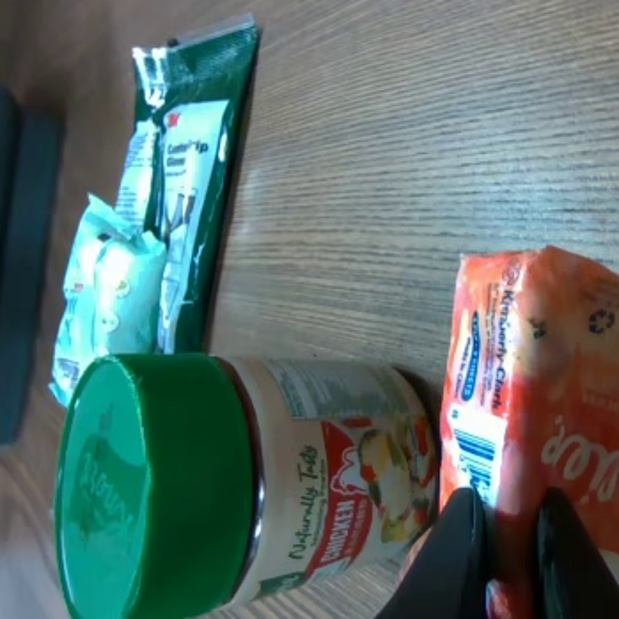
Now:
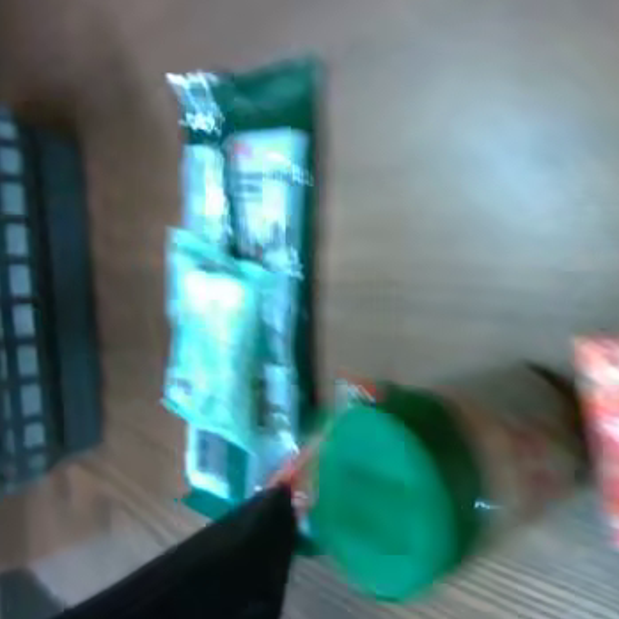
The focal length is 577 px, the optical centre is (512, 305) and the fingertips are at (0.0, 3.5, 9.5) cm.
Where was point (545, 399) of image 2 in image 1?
[392, 398]
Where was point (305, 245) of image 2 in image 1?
[212, 222]
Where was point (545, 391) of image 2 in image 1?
[398, 390]
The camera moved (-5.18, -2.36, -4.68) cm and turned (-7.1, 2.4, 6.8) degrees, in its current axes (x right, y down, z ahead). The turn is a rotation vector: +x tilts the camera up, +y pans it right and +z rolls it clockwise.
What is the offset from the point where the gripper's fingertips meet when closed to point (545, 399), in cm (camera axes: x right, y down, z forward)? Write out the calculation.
In image 1: (392, 398)
Lens distortion: small
Corrected for the turn = (392, 398) rotated by (7.1, -2.4, -6.8) degrees = (376, 341)
Shift in x = 376 − 545 = -169 px
Pixels from centre = 376 − 512 = -136 px
Depth = (focal length × move right − pixels from centre × move ahead) / shift = (577 × (-5.18) − (-136) × (-4.68)) / (-169) = (-2988.86 − 636.48) / (-169) = -3625.34 / (-169) = 21.5 cm
Right of the camera = (x − centre x) × depth / focal length = (545 − 512) × 21.5 / 577 = 1.2 cm
Down from the camera = (y − centre y) × depth / focal length = (399 − 305) × 21.5 / 577 = 3.5 cm
From the fingertips = (right, down, depth) − fingertips = (1.2, 3.5, 21.5) − (0.0, 3.5, 9.5) = (1.2, 0.0, 12.0) cm
Would closing now pinch that exact spot? no
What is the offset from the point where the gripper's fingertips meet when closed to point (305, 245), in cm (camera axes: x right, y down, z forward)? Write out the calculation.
In image 1: (212, 222)
Lens distortion: small
Corrected for the turn = (212, 222) rotated by (7.1, -2.4, -6.8) degrees = (161, 184)
Shift in x = 161 − 305 = -144 px
Pixels from centre = 161 − 512 = -351 px
Depth = (focal length × move right − pixels from centre × move ahead) / shift = (577 × (-5.18) − (-351) × (-4.68)) / (-144) = (-2988.86 − 1642.68) / (-144) = -4631.54 / (-144) = 32.2 cm
Right of the camera = (x − centre x) × depth / focal length = (305 − 512) × 32.2 / 577 = -11.6 cm
Down from the camera = (y − centre y) × depth / focal length = (245 − 305) × 32.2 / 577 = -3.3 cm
From the fingertips = (right, down, depth) − fingertips = (-11.6, -3.3, 32.2) − (0.0, 3.5, 9.5) = (-11.6, -6.8, 22.7) cm
Would closing now pinch that exact spot? no
